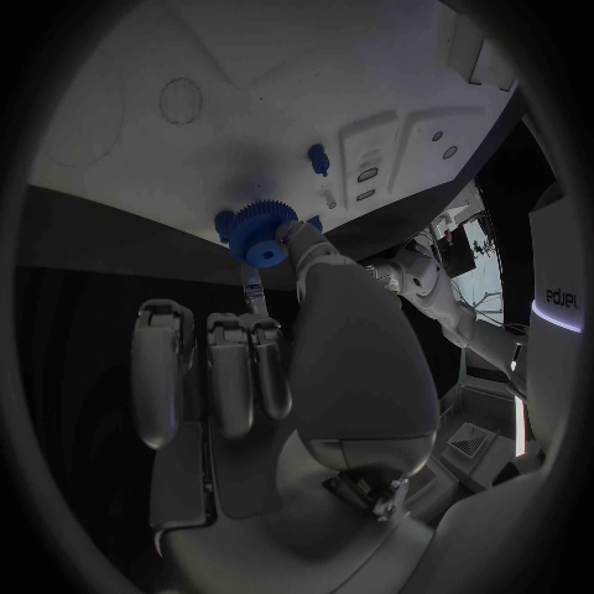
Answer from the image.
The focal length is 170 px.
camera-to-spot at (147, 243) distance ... 13 cm.
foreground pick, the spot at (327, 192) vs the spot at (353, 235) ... The spot at (327, 192).
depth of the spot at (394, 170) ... 15 cm.
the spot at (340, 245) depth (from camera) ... 38 cm.
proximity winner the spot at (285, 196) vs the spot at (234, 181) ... The spot at (234, 181).
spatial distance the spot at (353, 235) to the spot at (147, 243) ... 36 cm.
